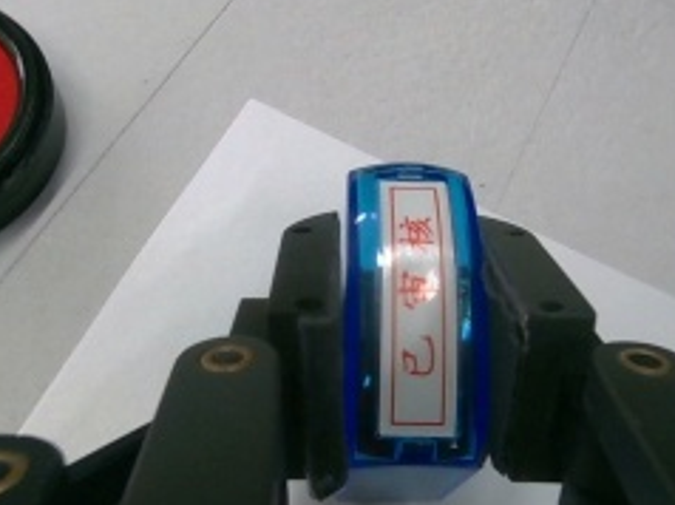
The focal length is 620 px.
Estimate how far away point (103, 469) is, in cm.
7.2
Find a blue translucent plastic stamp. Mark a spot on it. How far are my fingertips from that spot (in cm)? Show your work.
Where the fingertips would meet: pixel (387, 302), depth: about 10.8 cm
Blue translucent plastic stamp: pixel (415, 353), depth: about 8.3 cm
Ahead = object depth - fingertip depth = 8.3 - 10.8 = -2.5 cm
Right of the fingertips: about 0.3 cm
Down from the fingertips: about 0.8 cm
Total distance = sqrt(ahead^2 + right^2 + down^2) = sqrt((-2.5)^2 + 0.3^2 + 0.8^2) = 2.6 cm
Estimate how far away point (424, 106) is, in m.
0.166
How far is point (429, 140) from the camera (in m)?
0.162
